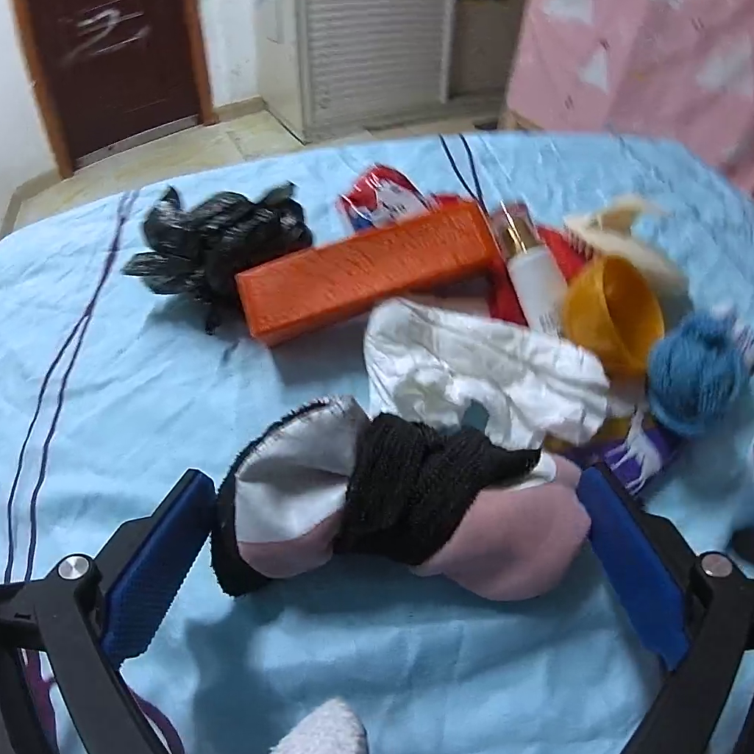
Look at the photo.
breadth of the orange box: 2.5 cm
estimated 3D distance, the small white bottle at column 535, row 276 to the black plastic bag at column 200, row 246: 12.6 cm
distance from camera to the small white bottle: 15.7 cm
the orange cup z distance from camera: 14.3 cm
